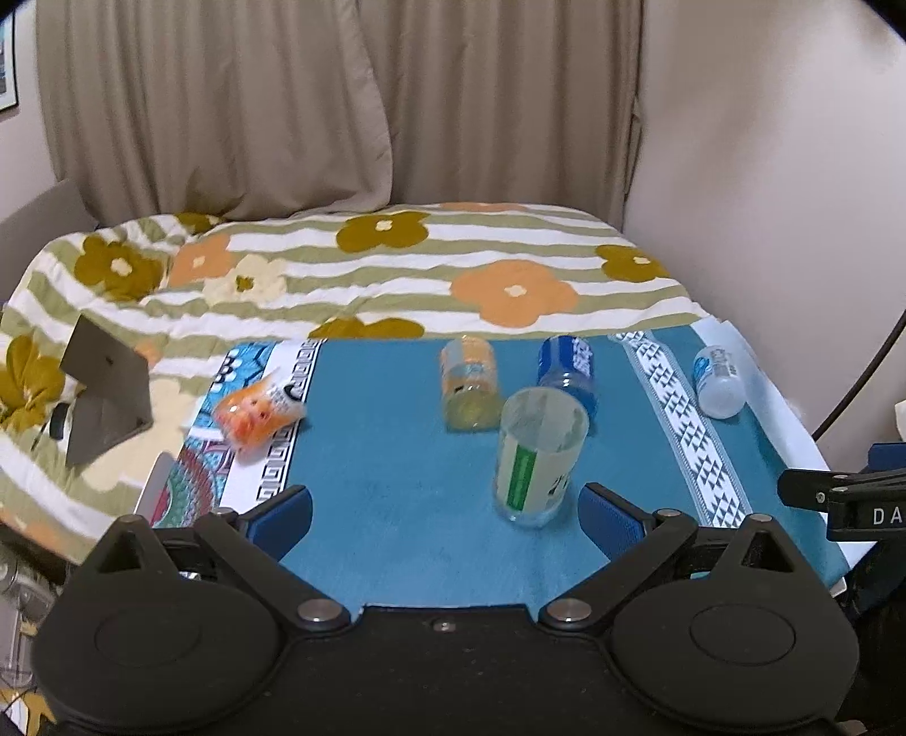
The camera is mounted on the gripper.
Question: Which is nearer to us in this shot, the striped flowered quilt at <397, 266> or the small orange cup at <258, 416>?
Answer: small orange cup

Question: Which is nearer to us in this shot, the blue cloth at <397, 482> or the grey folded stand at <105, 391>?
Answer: blue cloth

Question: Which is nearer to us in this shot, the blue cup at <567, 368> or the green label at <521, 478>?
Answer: green label

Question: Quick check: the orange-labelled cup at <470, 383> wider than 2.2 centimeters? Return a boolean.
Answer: True

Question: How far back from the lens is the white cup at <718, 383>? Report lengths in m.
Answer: 0.401

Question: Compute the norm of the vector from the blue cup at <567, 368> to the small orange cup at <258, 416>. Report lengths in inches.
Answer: 11.7

